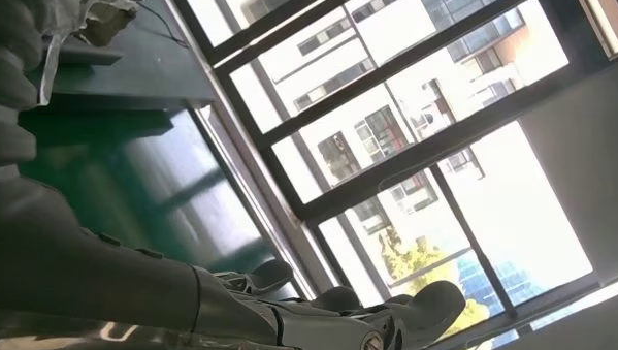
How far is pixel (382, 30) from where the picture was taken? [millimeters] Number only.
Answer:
3268
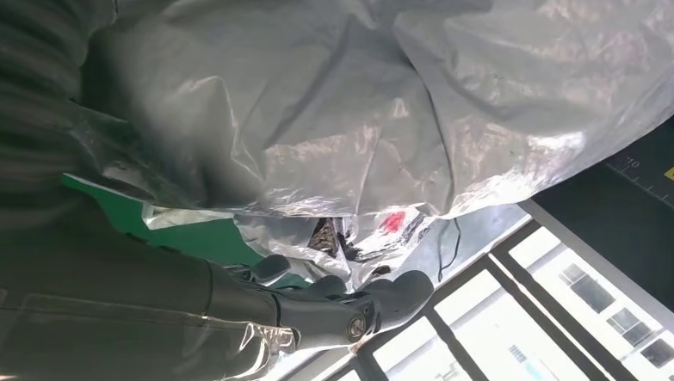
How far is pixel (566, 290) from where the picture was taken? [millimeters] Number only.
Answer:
2971
